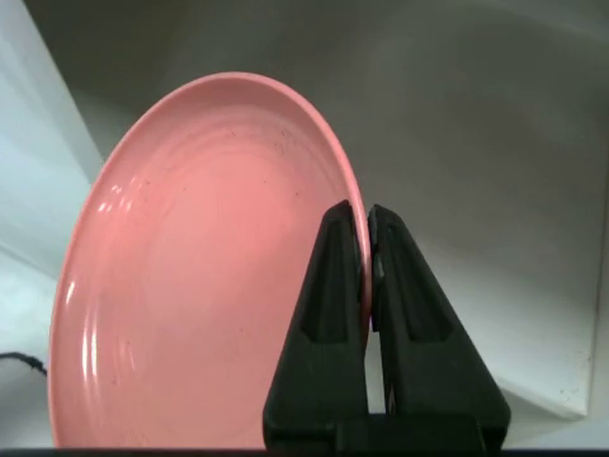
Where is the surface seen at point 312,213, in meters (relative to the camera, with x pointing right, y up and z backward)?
(0.003, 0.005, -0.137)

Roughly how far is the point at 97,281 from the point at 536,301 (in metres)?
0.289

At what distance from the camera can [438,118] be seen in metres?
0.401

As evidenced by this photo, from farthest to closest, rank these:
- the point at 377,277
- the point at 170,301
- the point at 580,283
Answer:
the point at 580,283, the point at 170,301, the point at 377,277

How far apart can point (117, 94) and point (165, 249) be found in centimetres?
32.3

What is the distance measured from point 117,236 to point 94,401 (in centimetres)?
7.1

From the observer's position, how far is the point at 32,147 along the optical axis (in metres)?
0.290

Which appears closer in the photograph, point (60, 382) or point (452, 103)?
point (60, 382)

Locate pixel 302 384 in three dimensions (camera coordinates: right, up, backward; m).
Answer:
(0.000, -0.026, -0.070)

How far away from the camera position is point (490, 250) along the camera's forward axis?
1.049ft

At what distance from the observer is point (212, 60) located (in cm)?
45.3

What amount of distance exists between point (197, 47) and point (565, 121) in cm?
40.1

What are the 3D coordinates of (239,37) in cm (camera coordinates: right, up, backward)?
(-7.4, 21.7, -47.3)

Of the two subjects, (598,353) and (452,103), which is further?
(452,103)

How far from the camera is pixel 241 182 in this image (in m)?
0.159

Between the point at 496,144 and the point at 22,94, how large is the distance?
0.371 meters

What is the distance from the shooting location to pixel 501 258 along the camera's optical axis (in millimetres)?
315

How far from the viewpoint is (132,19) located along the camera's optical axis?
1.619ft

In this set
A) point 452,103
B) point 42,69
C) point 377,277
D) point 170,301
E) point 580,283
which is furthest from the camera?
point 452,103

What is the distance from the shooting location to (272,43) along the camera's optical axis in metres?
0.468

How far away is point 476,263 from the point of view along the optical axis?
12.38 inches

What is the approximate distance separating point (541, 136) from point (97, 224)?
390 millimetres

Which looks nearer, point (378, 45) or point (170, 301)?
point (170, 301)
